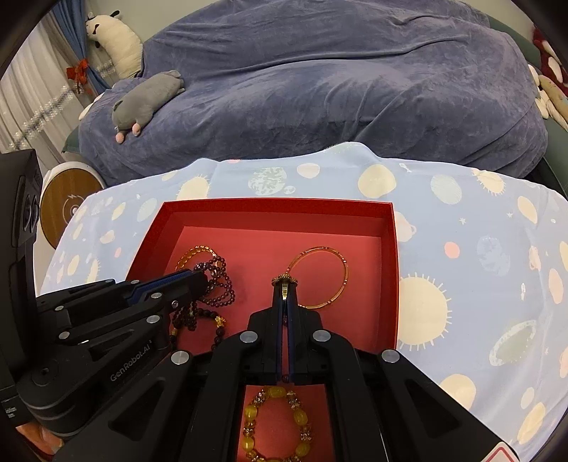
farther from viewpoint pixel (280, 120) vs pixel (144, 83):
pixel (144, 83)
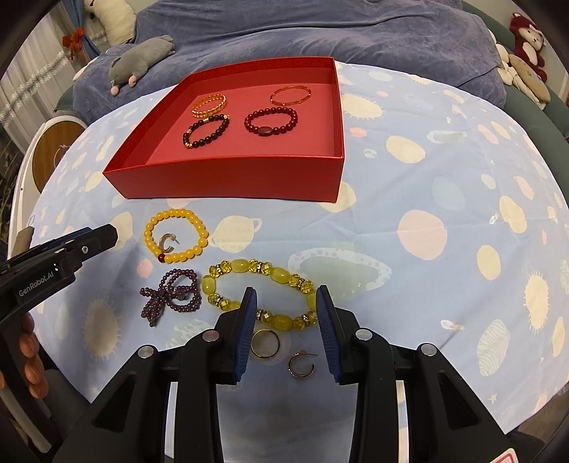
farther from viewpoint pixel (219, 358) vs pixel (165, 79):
pixel (165, 79)
